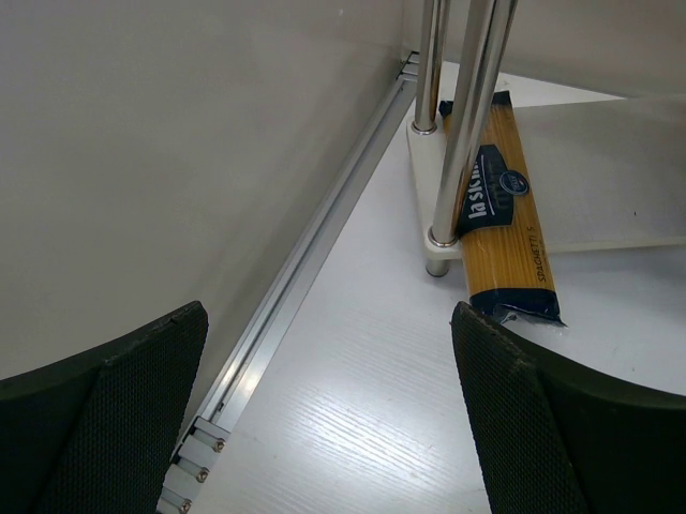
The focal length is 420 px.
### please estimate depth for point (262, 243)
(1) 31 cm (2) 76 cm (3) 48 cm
(3) 48 cm

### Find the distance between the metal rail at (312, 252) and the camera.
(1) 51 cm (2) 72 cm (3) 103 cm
(1) 51 cm

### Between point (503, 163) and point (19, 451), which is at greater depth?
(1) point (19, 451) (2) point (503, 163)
(2) point (503, 163)

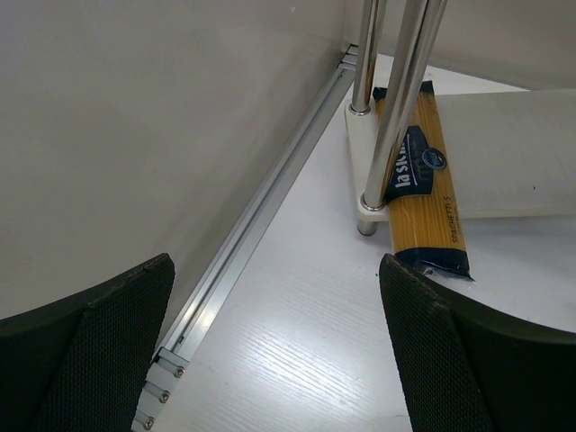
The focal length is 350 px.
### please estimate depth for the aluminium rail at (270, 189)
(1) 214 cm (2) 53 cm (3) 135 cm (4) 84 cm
(2) 53 cm

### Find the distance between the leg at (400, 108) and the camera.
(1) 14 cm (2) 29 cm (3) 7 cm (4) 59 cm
(2) 29 cm

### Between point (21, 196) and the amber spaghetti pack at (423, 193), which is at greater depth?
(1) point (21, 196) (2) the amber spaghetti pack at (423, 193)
(2) the amber spaghetti pack at (423, 193)

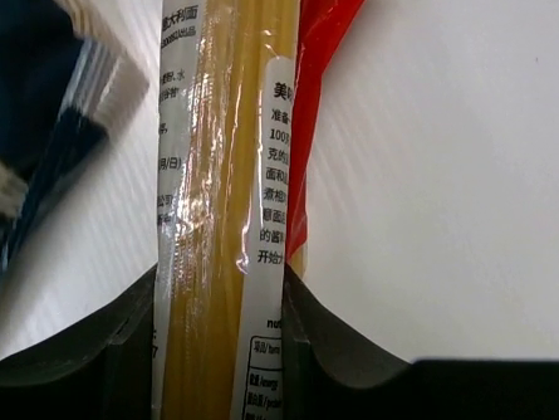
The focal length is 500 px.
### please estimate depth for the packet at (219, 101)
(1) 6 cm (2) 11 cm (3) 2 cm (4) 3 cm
(2) 11 cm

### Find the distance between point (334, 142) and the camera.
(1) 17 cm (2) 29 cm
(1) 17 cm

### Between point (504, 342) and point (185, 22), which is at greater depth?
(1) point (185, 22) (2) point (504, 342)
(2) point (504, 342)

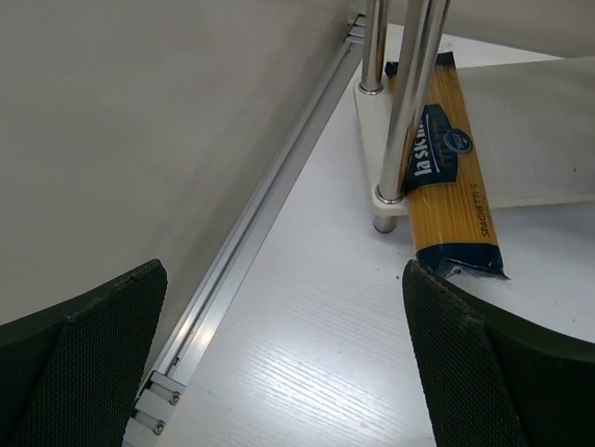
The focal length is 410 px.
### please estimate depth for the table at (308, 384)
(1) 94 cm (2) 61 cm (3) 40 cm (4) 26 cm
(3) 40 cm

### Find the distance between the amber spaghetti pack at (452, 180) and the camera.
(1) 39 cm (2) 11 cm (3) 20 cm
(1) 39 cm

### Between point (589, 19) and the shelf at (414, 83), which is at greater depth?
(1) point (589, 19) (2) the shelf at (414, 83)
(1) point (589, 19)

